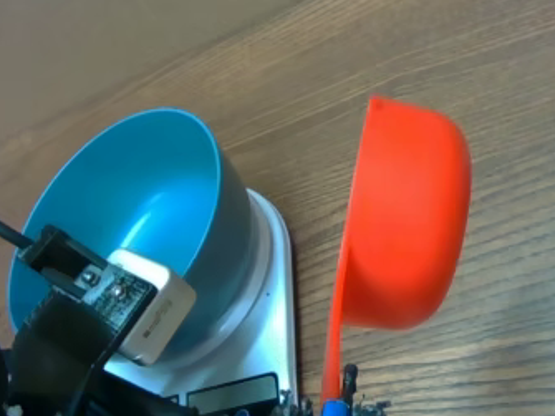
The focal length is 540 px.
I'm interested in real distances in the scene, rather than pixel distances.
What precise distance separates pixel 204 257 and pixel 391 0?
306 millimetres

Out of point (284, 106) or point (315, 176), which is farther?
point (284, 106)

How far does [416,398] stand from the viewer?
0.287 meters

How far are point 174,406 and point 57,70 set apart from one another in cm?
46.5

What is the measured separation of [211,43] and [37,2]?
16.7 cm

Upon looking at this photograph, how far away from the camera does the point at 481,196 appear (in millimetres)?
328

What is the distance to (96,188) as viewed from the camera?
1.337 feet

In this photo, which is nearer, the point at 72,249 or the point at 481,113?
the point at 72,249

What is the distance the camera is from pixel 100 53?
610mm

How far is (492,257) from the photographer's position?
304 mm

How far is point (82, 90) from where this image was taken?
2.139 ft

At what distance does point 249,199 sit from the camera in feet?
1.160

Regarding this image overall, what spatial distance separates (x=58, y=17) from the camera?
1.891 ft

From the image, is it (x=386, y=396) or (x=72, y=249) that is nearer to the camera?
(x=72, y=249)

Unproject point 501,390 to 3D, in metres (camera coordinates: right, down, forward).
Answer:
(0.118, 0.096, 0.265)

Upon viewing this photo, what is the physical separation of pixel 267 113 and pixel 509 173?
0.739 feet

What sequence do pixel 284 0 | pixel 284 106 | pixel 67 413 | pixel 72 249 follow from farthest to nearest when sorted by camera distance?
pixel 284 0, pixel 284 106, pixel 72 249, pixel 67 413

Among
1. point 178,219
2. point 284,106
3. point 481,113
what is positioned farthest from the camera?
point 284,106

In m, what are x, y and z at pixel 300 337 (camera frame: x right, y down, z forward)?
(0.016, 0.084, 0.347)

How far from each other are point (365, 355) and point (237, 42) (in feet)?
1.198

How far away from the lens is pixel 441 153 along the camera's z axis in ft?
0.406

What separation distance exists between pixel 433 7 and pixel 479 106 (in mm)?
121

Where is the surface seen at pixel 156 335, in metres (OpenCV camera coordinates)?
(-0.052, 0.057, 0.243)
